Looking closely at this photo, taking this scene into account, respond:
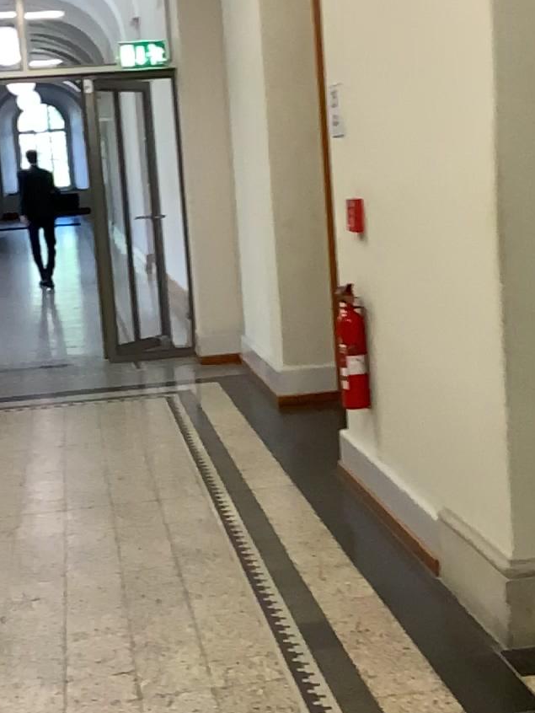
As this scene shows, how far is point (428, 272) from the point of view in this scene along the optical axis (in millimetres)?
4422

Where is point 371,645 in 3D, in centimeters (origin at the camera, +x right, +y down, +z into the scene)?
(30, 83, 387)

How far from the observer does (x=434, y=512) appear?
4483 mm

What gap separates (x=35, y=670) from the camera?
3876mm

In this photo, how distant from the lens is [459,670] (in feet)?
12.0

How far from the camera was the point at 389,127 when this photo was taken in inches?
188

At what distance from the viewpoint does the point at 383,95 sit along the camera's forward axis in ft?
15.8

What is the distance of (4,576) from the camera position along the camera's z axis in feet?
15.7

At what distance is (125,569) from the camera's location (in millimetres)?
4763

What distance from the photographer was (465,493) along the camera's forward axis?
415 centimetres
